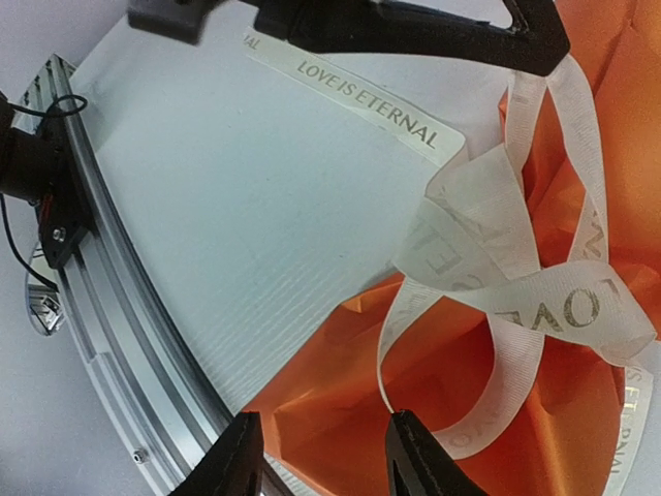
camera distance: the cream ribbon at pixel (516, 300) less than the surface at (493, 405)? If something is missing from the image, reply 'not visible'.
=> yes
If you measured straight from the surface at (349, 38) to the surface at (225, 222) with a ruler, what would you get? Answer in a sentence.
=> The vector from the surface at (349, 38) to the surface at (225, 222) has a length of 176 millimeters.
